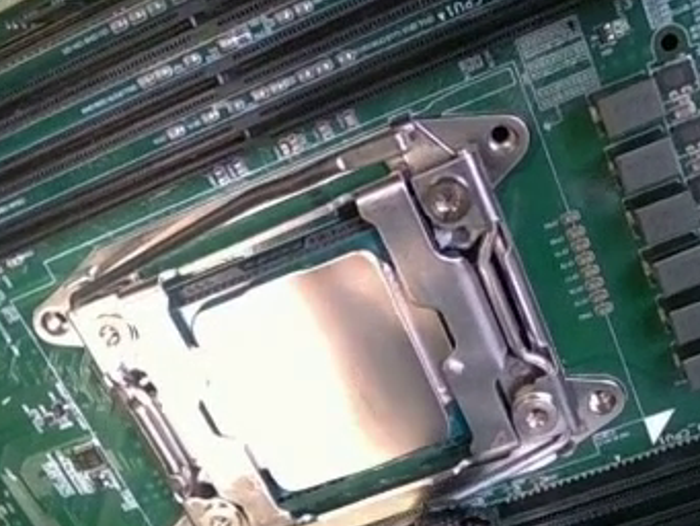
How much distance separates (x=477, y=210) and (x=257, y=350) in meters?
0.05

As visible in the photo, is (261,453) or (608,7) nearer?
(608,7)

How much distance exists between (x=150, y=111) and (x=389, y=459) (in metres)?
0.08

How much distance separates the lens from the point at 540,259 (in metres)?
0.15

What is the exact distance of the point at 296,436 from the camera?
15.6cm

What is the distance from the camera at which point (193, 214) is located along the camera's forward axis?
0.494ft

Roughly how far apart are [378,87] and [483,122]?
0.02 meters

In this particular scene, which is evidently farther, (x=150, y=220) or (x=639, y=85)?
(x=150, y=220)

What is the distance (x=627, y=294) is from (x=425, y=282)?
1.52 inches

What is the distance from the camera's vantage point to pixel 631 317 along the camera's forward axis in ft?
0.49

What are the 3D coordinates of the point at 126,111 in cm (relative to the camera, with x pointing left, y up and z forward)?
(3.9, 2.6, 14.5)

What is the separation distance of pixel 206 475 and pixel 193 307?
3.7 cm

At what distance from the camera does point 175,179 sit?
0.15 m

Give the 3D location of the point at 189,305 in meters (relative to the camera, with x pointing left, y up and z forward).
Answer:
(0.029, -0.008, 0.151)

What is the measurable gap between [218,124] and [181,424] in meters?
0.06

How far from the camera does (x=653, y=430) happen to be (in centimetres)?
15.7

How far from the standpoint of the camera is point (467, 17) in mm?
134

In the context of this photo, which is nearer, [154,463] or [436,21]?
[436,21]

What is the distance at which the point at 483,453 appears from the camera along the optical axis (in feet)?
0.51

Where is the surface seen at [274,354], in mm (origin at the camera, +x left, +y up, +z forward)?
(14, -17, 151)

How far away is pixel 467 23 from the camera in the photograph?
132 millimetres
